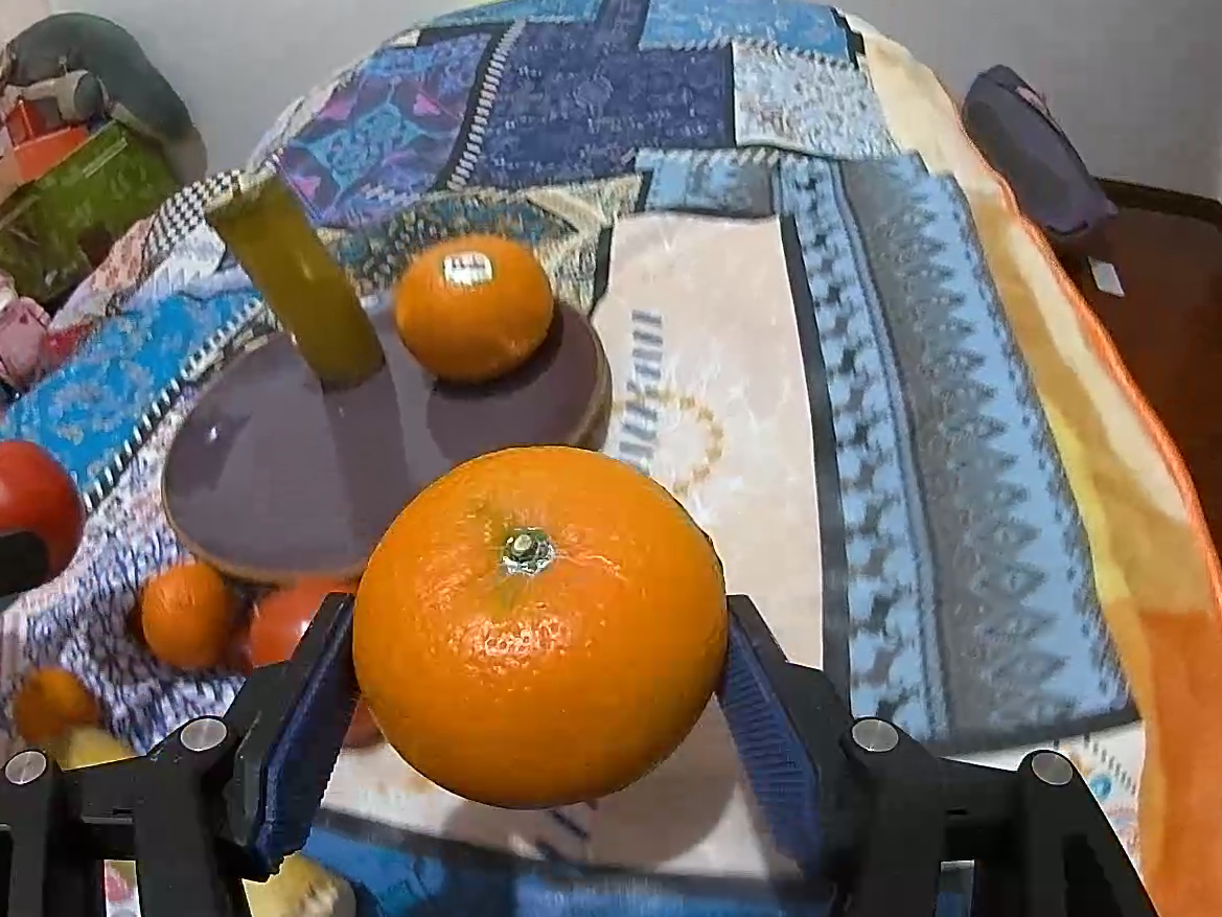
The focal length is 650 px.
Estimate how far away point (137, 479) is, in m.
0.29
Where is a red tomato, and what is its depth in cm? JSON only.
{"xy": [281, 617], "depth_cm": 16.4}
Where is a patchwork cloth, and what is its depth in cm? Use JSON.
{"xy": [711, 174], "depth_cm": 38.4}
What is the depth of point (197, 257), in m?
0.49
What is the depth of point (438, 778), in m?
0.09
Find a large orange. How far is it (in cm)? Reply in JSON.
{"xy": [543, 603], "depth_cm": 8.9}
